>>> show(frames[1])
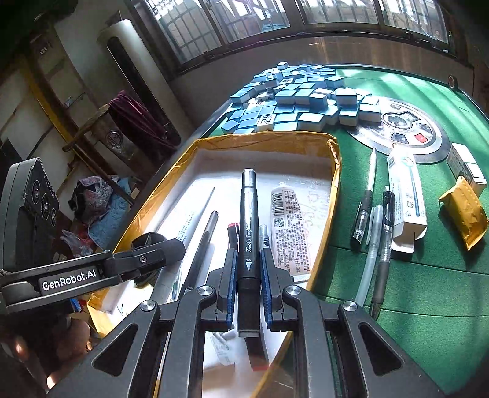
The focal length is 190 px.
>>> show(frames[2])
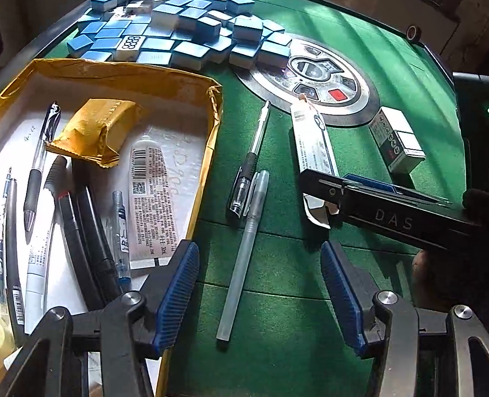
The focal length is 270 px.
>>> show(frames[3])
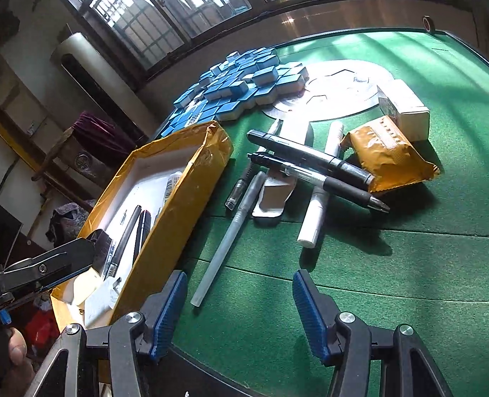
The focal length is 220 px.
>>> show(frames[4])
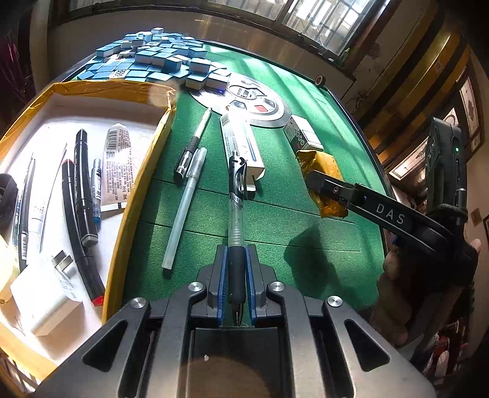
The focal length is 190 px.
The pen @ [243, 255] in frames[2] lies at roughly twenty centimetres from the camera.
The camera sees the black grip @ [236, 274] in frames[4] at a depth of eleven centimetres.
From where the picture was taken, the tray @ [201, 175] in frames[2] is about seventeen centimetres away.
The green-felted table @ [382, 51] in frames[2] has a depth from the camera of forty-seven centimetres.
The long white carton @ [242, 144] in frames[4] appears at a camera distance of twenty-three centimetres.
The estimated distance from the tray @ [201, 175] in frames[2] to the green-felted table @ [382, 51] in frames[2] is fifty-four centimetres.
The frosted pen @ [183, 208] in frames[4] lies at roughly seventeen centimetres from the camera.
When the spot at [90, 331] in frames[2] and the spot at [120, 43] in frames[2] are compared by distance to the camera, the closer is the spot at [90, 331] in frames[2].
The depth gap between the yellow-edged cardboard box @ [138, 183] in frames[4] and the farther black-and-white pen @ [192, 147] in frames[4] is nine centimetres.
